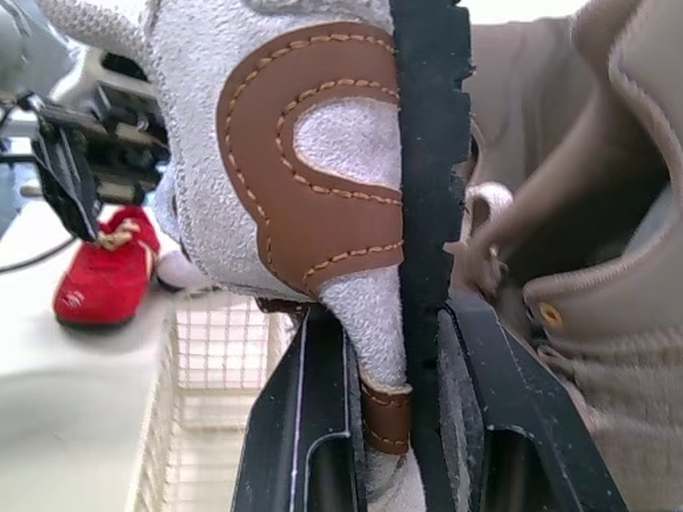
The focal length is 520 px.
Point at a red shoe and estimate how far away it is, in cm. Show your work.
Pixel: (102, 291)
Edges: (77, 253), (147, 288)
Apparent size = sqrt((147 - 77)^2 + (288 - 253)^2) = 78 px
Physical size ≈ 7.3 cm
Distance from the camera = focal length * physical size / apparent size = 520 * 7.3 / 78 = 48.7 cm
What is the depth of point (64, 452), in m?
0.348
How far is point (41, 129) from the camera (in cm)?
23.6
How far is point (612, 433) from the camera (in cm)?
12.5
